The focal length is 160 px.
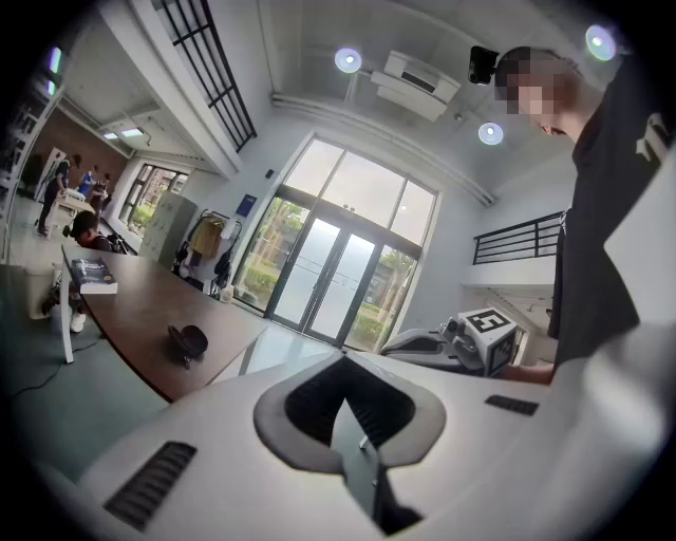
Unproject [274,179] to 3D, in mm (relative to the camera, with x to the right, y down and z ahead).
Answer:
(-1399, -1942, 2920)

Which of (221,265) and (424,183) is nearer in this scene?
(221,265)

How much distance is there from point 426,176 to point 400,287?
2713 mm

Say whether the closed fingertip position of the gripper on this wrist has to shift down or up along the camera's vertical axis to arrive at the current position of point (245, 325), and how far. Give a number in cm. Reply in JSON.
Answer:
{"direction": "down", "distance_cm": 27.4}

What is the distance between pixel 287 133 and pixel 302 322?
4378 millimetres

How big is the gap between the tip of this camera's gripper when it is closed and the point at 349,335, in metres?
3.320

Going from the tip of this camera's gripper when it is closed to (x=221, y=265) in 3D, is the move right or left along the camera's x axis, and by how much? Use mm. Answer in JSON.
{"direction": "left", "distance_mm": 2056}

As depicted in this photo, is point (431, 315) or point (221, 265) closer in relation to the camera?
point (221, 265)

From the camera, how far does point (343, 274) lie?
10.584 feet

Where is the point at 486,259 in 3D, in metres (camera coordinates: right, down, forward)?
(3.224, -0.283, 2.837)

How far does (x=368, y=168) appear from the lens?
3454 millimetres

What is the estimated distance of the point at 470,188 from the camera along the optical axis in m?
3.036

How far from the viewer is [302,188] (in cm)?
330.0

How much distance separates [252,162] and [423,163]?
12.958 ft

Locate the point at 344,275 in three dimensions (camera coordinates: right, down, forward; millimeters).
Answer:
(73, 65, 3227)

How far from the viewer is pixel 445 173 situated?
3.088 m

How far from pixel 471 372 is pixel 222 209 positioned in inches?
156.75

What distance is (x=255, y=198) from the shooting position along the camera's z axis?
9.347 feet

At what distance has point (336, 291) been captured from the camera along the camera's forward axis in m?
3.193

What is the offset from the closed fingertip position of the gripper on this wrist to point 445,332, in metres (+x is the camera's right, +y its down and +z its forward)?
(0.159, 0.044, 0.112)

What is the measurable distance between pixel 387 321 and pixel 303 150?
445.0cm

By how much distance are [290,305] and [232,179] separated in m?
3.068

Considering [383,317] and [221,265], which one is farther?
[383,317]

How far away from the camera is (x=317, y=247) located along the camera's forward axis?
3.225 m

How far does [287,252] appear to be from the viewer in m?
3.193
